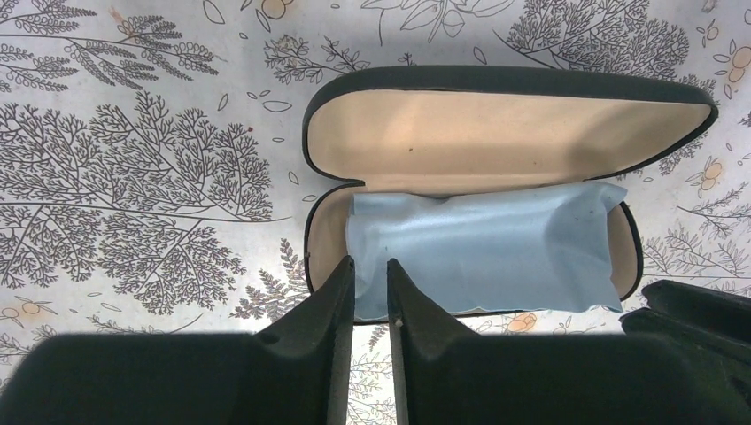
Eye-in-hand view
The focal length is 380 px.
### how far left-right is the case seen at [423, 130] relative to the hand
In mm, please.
right 22

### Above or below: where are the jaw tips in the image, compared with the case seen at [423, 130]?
below

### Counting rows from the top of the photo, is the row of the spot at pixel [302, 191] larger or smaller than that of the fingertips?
smaller

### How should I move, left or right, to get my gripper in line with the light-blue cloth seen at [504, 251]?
right

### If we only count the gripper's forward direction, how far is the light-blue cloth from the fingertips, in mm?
22

